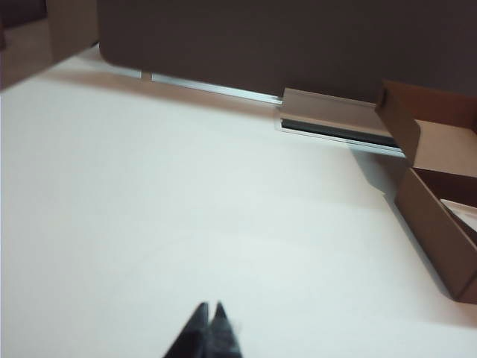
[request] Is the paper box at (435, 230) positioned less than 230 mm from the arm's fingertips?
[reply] nope
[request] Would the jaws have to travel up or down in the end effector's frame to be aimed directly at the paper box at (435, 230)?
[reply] down
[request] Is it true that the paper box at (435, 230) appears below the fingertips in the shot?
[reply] nope
